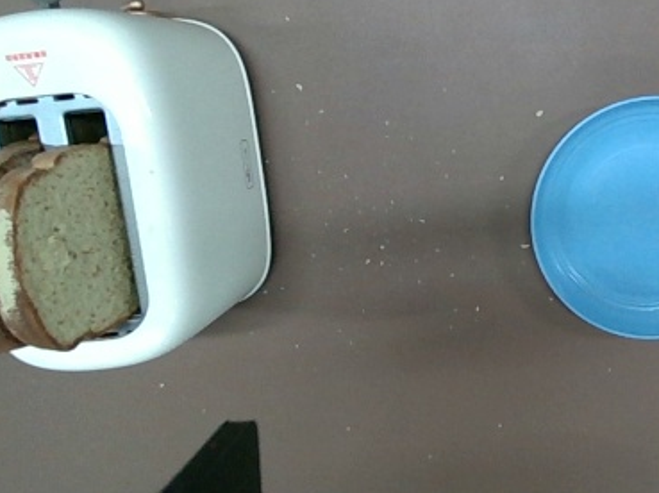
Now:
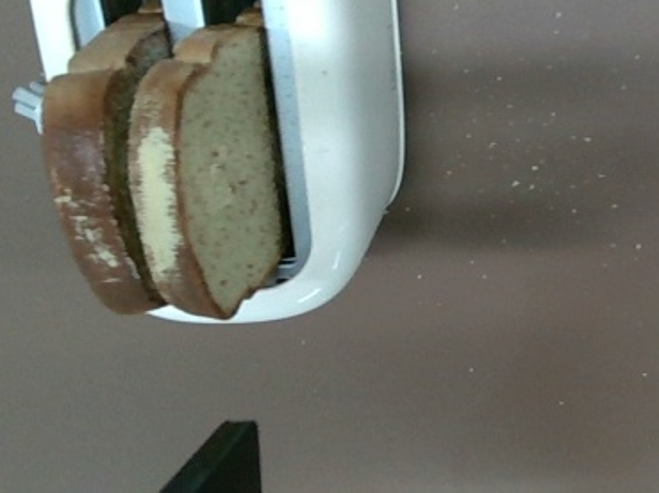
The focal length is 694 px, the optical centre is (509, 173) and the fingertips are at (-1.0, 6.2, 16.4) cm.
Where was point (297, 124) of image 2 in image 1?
[133, 210]
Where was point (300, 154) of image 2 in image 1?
[137, 232]
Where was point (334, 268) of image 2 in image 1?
[173, 321]
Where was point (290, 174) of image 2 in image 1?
[133, 248]
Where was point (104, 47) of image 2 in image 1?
out of view
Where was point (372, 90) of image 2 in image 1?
[208, 185]
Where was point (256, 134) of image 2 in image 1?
[102, 219]
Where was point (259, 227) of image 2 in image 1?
[105, 287]
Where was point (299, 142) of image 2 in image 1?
[135, 223]
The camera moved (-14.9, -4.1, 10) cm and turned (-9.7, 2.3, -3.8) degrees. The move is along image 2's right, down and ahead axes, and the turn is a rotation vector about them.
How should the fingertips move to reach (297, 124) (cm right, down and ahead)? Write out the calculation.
Same point in image 1: (133, 210)
Lens distortion: small
Corrected for the turn = (133, 210) rotated by (9.7, -2.3, 3.8) degrees = (95, 65)
Parallax in x = 95 - 297 = -202 px
Pixels from centre = 95 - 509 = -414 px
Depth = (focal length × move right - pixels from centre × move ahead) / parallax = (694 × (-14.9) - (-414) × 10) / (-202) = (-10340.6 - (-4140)) / (-202) = -6200.6 / (-202) = 30.7 cm
Right of the camera = (x - centre x) × depth / focal length = (297 - 509) × 30.7 / 694 = -9.4 cm
Down from the camera = (y - centre y) × depth / focal length = (124 - 173) × 30.7 / 694 = -2.2 cm
From the fingertips = (right, down, depth) - fingertips = (-9.4, -2.2, 30.7) - (-1.0, 6.2, 16.4) = (-8.4, -8.4, 14.3) cm
Between the fingers? no
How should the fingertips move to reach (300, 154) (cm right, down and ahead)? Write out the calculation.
Same point in image 1: (137, 232)
Lens distortion: small
Corrected for the turn = (137, 232) rotated by (9.7, -2.3, 3.8) degrees = (100, 88)
Parallax in x = 100 - 300 = -200 px
Pixels from centre = 100 - 509 = -409 px
Depth = (focal length × move right - pixels from centre × move ahead) / parallax = (694 × (-14.9) - (-409) × 10) / (-200) = (-10340.6 - (-4090)) / (-200) = -6250.6 / (-200) = 31.3 cm
Right of the camera = (x - centre x) × depth / focal length = (300 - 509) × 31.3 / 694 = -9.4 cm
Down from the camera = (y - centre y) × depth / focal length = (154 - 173) × 31.3 / 694 = -0.9 cm
From the fingertips = (right, down, depth) - fingertips = (-9.4, -0.9, 31.3) - (-1.0, 6.2, 16.4) = (-8.4, -7.1, 14.9) cm
Between the fingers? no
